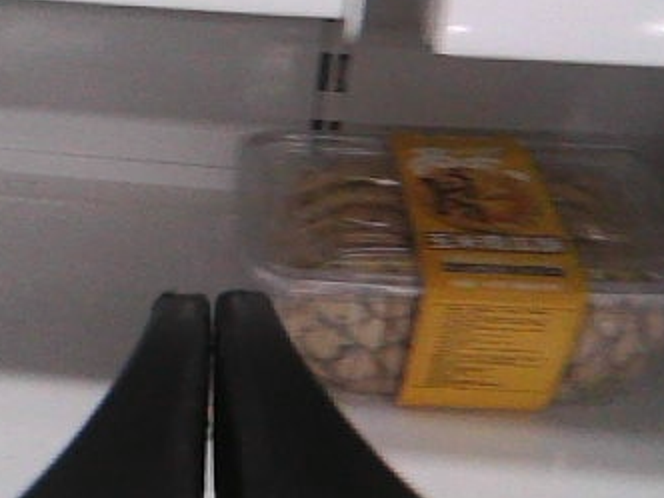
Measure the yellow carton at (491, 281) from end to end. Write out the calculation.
True size ≈ 15.1 cm
Opposite edges: (488, 138), (494, 406)
Size in the image = √((494 - 488)² + (406 - 138)²) = 268 px
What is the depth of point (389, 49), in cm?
63.1
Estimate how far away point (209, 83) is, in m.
0.661
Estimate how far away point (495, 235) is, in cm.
47.4
